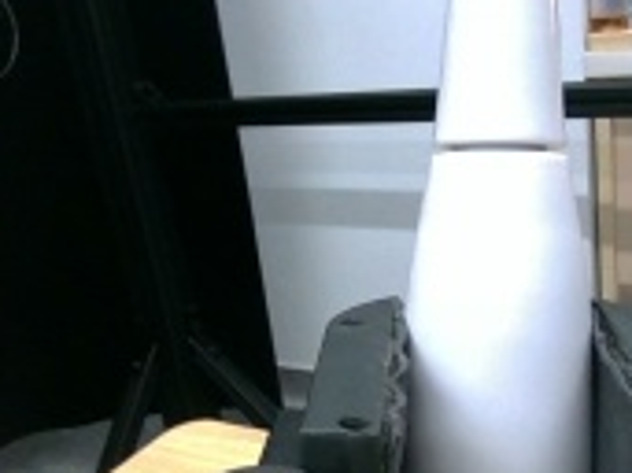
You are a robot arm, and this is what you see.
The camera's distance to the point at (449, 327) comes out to 0.09 m.
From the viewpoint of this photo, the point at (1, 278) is 1.44 m away.
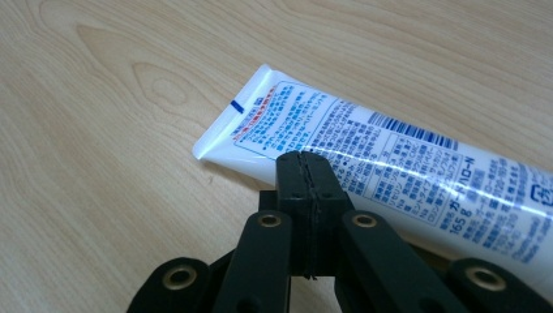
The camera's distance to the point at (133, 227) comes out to 0.12 m.
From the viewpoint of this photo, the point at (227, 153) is 0.13 m away.
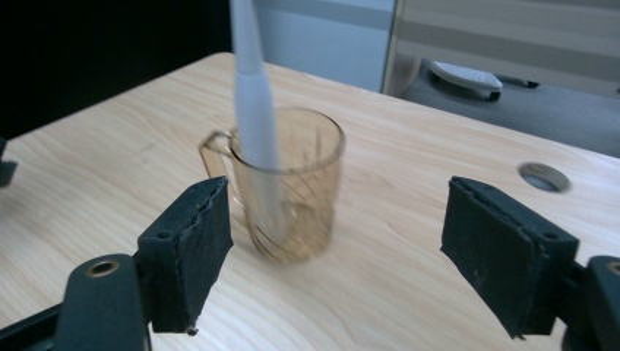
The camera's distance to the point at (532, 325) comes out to 0.07 m.
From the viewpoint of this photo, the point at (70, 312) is 0.05 m away.
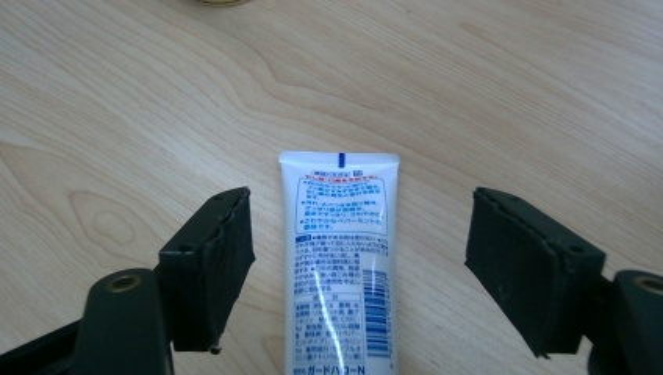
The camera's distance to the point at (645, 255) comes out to 0.17 m.
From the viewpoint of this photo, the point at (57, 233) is 0.17 m away.
